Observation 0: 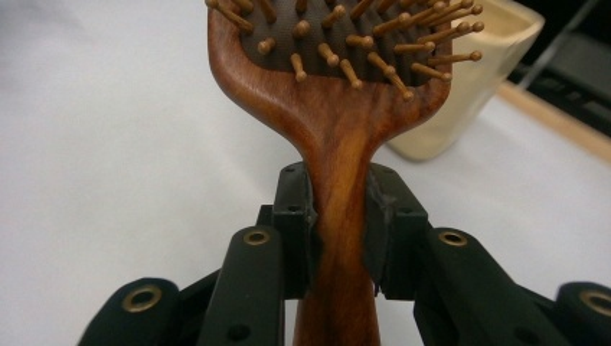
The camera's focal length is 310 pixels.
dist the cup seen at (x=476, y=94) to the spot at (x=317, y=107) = 171 mm
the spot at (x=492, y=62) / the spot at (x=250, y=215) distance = 177 mm
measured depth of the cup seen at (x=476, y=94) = 209 mm
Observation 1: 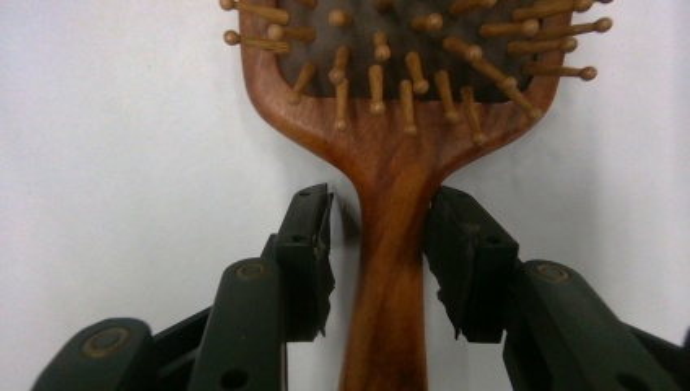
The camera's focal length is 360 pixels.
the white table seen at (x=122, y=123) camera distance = 102 mm
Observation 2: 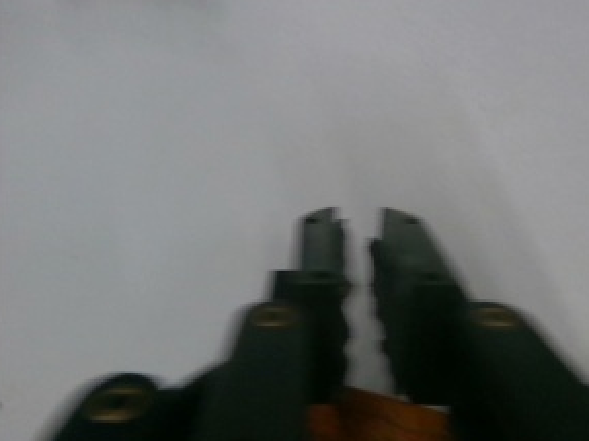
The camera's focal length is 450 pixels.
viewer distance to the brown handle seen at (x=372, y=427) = 88 mm
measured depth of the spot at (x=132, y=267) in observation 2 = 144 mm
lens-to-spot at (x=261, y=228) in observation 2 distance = 151 mm
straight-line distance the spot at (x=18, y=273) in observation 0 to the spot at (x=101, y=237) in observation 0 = 38 mm
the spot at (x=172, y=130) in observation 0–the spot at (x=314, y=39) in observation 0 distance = 185 mm
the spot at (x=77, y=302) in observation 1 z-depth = 111 mm
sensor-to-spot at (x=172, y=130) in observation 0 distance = 238 mm
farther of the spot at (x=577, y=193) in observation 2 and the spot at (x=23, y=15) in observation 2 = the spot at (x=23, y=15) in observation 2
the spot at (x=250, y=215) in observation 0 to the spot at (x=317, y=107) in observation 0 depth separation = 118 mm
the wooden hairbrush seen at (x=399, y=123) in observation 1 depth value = 78 mm
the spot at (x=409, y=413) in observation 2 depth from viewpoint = 88 mm
